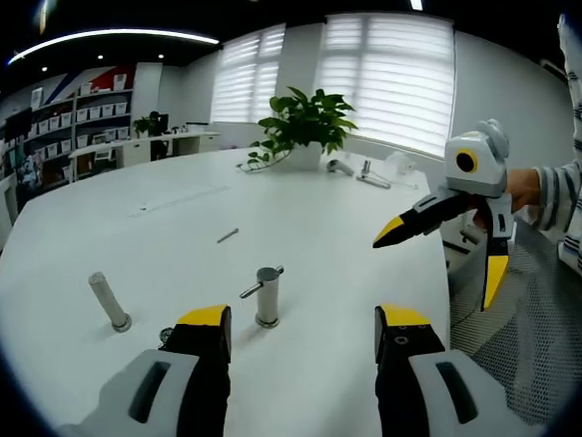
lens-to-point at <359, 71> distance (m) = 2.02
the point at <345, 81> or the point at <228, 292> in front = point at <228, 292>
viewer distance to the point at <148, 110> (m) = 3.73
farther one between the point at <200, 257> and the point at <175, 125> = point at <175, 125>
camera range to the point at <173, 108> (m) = 4.32
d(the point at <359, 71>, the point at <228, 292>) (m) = 2.74
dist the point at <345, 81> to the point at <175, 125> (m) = 4.44
